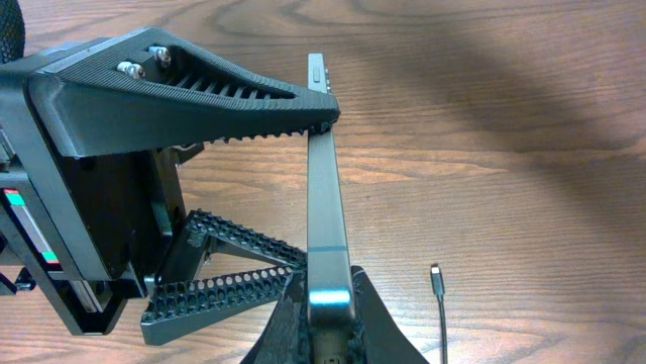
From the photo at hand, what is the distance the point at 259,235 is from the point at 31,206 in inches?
3.65

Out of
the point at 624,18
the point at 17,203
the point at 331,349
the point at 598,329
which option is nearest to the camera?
the point at 331,349

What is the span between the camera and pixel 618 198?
0.357 m

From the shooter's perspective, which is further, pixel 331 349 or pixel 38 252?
pixel 38 252

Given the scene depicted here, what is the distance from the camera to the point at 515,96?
0.392 meters

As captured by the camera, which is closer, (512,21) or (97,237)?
(97,237)

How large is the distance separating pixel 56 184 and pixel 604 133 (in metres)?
0.490

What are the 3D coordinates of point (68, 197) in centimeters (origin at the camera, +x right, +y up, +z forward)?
(-6.9, -0.5, 8.9)

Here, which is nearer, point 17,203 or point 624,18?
point 17,203

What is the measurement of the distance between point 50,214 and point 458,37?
45.2 cm

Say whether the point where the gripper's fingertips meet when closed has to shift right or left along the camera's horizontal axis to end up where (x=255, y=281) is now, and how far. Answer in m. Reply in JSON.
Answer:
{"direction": "left", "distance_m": 0.028}

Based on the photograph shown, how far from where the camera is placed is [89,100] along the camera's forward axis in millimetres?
78

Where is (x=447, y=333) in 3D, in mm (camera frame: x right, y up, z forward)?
(140, -167, 356)

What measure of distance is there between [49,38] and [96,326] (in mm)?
571

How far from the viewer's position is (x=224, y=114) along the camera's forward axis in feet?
0.306

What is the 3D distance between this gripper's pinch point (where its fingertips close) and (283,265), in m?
0.064

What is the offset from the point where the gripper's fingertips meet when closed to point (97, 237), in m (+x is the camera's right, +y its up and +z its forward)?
(-0.069, 0.017, 0.006)

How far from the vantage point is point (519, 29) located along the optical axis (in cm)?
40.5

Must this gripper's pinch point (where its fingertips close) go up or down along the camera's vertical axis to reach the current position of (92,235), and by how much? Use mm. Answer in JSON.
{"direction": "up", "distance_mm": 18}

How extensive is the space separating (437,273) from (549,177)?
169 mm

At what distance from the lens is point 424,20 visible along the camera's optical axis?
425mm

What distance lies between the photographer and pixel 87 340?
41.0 cm

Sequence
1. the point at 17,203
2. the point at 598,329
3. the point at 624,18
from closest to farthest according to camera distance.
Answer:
the point at 17,203 < the point at 598,329 < the point at 624,18

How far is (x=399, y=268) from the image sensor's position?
37.5 centimetres

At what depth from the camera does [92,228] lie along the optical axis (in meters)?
0.098

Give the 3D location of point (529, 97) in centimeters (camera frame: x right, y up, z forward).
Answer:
(25.1, 9.9, 38.9)

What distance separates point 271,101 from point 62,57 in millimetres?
56
